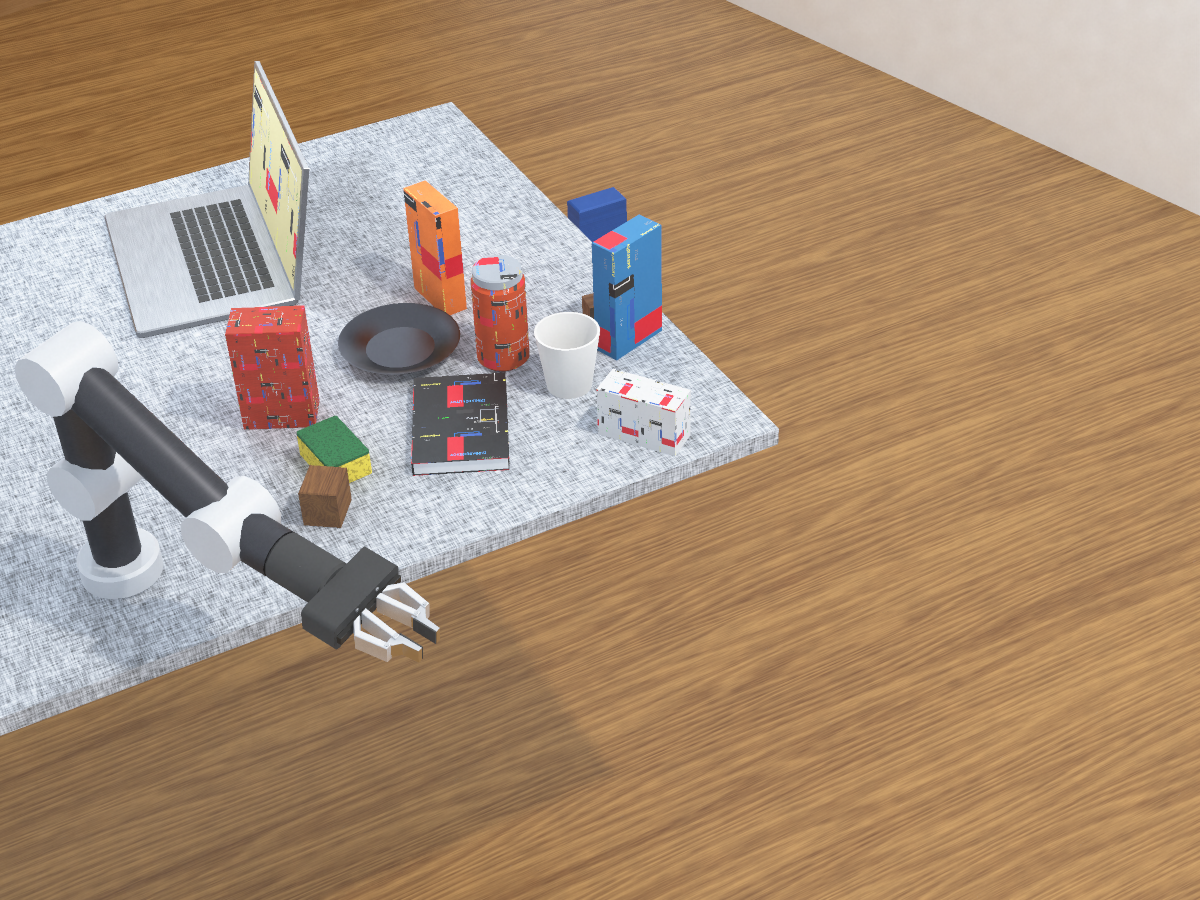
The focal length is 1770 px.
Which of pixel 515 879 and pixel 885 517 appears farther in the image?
pixel 885 517

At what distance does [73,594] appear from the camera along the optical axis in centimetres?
211.1

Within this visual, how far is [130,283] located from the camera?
102.50 inches

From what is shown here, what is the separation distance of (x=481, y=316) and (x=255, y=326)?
0.31m

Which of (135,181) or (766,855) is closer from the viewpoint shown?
(766,855)

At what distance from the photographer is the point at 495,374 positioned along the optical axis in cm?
239.3

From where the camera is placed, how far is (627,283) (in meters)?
2.38

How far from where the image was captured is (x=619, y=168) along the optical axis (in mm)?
4671

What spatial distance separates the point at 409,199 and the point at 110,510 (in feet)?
2.23

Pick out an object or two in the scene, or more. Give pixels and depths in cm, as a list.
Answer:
- sponge [334,447]: 225.0 cm

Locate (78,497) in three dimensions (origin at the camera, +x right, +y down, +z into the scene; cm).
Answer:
(-59.3, 5.4, 200.7)

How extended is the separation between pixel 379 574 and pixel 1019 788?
1.56 m

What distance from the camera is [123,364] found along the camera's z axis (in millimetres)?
2468

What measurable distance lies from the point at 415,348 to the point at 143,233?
0.54 m

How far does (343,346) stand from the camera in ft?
8.06

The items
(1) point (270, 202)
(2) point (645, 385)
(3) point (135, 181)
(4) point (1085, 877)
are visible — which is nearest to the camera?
(2) point (645, 385)

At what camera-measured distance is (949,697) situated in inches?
125.88

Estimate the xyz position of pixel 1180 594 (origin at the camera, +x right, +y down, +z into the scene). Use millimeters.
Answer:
(1113, 277, 3385)
